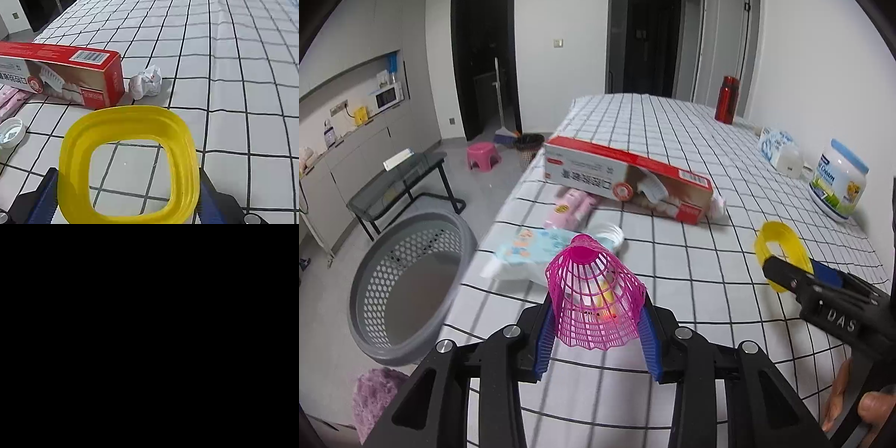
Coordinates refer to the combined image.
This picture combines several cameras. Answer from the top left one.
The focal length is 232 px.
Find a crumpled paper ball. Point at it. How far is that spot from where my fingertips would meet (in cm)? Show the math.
Where the fingertips would meet: pixel (127, 182), depth ≈ 12.9 cm
Crumpled paper ball: pixel (145, 85), depth ≈ 22.1 cm
Ahead = object depth − fingertip depth = 22.1 − 12.9 = 9.2 cm
Right of the fingertips ≈ 1.7 cm
Down from the fingertips ≈ -6.8 cm
Straight-line distance = √(ahead² + right² + down²) = √(9.2² + 1.7² + (-6.8)²) = 11.6 cm
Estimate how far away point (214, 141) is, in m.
0.184
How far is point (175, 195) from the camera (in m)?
0.109
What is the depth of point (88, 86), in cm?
22.4
